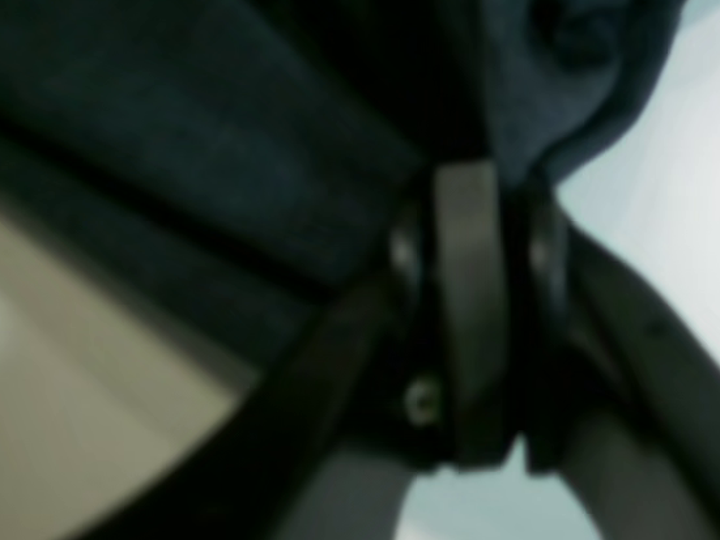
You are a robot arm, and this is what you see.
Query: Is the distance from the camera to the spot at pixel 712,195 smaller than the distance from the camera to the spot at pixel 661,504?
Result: no
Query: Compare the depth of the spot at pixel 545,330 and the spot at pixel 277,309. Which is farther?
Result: I'd go with the spot at pixel 277,309.
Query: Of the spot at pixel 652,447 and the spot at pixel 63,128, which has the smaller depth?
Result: Pretty sure it's the spot at pixel 652,447.
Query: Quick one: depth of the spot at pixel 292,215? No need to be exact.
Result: Approximately 144 mm.
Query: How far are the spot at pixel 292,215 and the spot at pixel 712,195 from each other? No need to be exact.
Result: Approximately 92 mm.
